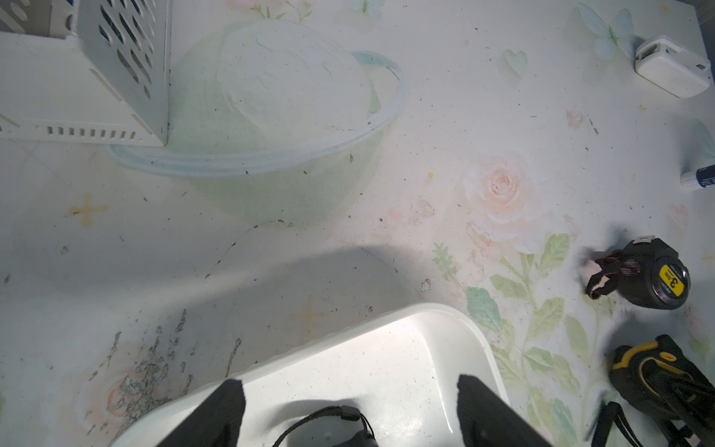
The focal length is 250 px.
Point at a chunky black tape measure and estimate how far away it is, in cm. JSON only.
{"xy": [644, 270], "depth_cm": 25.6}
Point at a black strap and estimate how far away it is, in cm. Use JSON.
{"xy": [612, 415], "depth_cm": 26.5}
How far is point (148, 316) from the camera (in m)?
0.186
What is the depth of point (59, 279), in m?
0.177
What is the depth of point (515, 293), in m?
0.263
